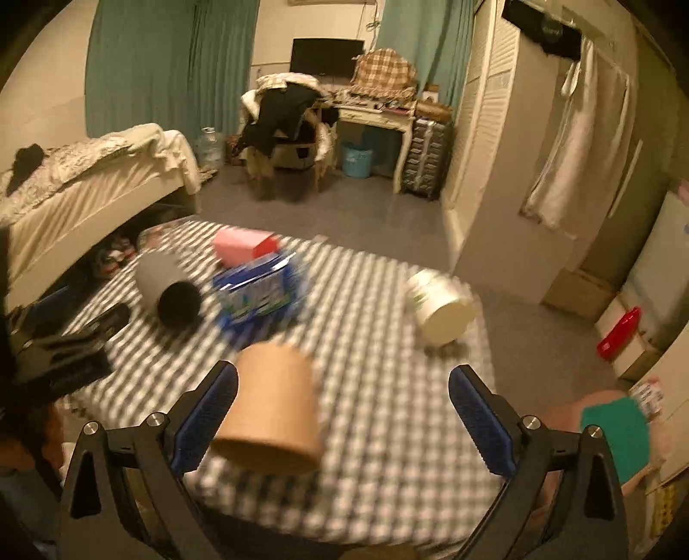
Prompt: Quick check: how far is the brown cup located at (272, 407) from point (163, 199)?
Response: 79.0 inches.

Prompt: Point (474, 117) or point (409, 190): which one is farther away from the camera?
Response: Point (409, 190).

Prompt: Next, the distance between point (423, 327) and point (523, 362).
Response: 40.4 inches.

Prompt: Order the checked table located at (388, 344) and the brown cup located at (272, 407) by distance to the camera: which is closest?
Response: The brown cup.

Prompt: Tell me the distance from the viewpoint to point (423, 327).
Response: 11.7 inches.

